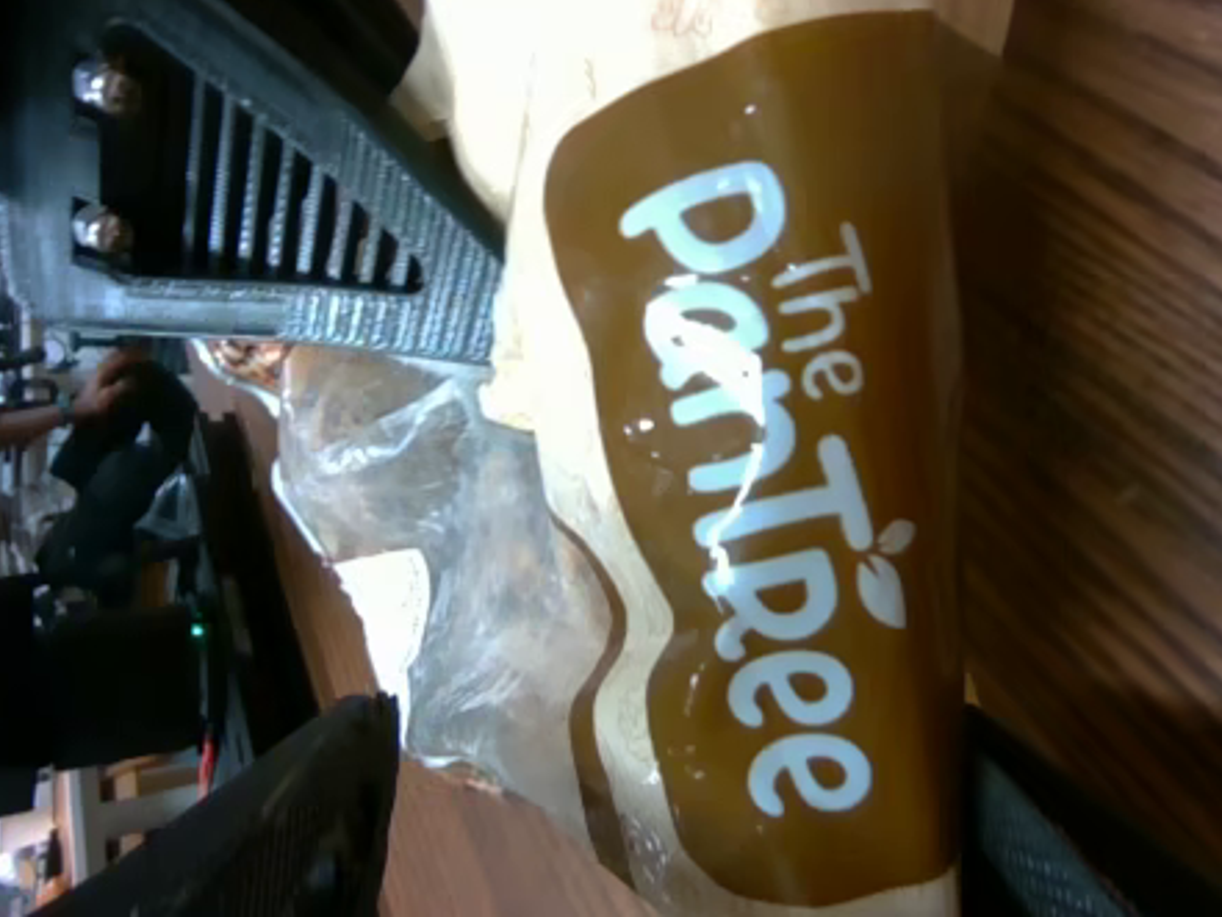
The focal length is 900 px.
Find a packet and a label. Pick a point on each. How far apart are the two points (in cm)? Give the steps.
Packet: pixel (677, 76), depth ≈ 7.5 cm
Label: pixel (744, 192), depth ≈ 7.3 cm
Difference in the image plane ≈ 1.1 cm
Depth difference = 7.5 - 7.3 = 0.2 cm
Distance = sqrt(difference in the image plane^2 + depth difference^2) = sqrt(1.1^2 + 0.2^2) = 1.1 cm
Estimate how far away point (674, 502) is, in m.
0.08
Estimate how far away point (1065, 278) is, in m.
0.12
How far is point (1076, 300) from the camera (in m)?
0.11
